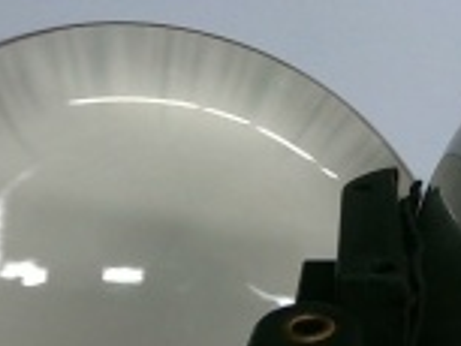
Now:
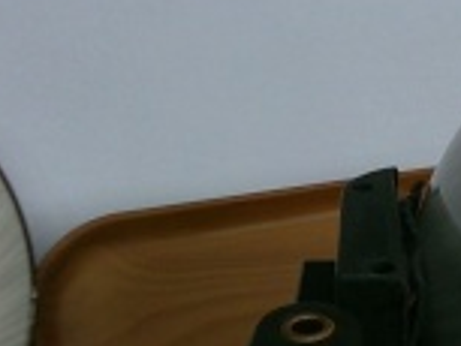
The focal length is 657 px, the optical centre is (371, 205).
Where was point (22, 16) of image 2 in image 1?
[412, 93]
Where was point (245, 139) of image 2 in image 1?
out of view
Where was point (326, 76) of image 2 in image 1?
out of view
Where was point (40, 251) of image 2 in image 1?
hidden
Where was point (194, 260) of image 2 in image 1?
out of view
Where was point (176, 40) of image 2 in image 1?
out of view
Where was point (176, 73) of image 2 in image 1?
out of view
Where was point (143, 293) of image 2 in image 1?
out of view
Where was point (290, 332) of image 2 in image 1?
on the gripper
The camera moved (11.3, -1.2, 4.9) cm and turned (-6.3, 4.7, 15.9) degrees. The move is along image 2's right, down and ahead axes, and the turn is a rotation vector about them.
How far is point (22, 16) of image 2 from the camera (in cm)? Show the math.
In image 1: (412, 93)
Lens distortion: small
With the camera's turn undone = (412, 93) rotated by (6.3, -4.7, -15.9) degrees = (316, 18)
Disparity in x = 316 - 22 = 294 px
Pixels from centre = 316 - 371 = -55 px
Depth = (focal length * move right - pixels from centre * move ahead) / disparity = (657 * 11.3 - (-55) * 4.9) / 294 = (7424.1 - (-269.5)) / 294 = 7693.6 / 294 = 26.2 cm
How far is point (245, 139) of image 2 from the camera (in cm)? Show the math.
In image 1: out of view, so can't triangulate
Estimated depth ≈ 27.4 cm
